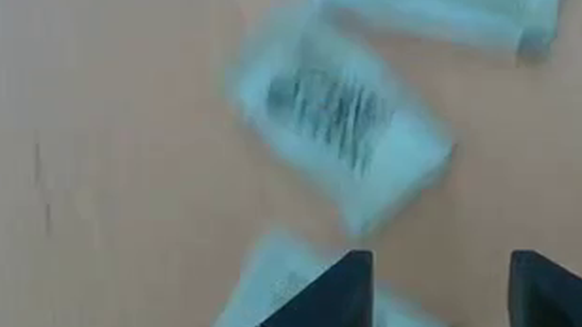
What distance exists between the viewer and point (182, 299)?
0.17m

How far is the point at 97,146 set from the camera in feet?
0.60

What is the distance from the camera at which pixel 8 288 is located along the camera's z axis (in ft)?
0.62

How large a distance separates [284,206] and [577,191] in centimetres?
7.6

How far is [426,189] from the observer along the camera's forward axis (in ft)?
0.51

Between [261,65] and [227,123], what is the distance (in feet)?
0.06

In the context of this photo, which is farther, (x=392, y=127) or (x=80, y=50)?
(x=80, y=50)

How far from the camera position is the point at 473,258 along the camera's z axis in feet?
0.50

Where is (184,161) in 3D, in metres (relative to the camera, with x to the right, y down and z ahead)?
(-0.029, 0.000, 0.175)

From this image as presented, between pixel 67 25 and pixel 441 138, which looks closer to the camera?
pixel 441 138

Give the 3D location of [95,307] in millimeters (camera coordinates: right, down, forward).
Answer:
(-55, 41, 181)

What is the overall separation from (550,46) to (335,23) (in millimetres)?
56

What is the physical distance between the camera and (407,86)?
0.16m

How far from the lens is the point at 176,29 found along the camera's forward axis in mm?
176

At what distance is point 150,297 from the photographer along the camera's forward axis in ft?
0.58

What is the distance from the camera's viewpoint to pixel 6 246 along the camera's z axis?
0.19m

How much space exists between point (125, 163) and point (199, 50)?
3.8 cm

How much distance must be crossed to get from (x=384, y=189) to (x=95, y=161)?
3.28 inches

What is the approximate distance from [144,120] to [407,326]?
92 millimetres

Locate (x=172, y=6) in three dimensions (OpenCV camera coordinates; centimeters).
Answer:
(-3.2, -4.4, 17.7)

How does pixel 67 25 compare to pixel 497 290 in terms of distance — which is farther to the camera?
pixel 67 25
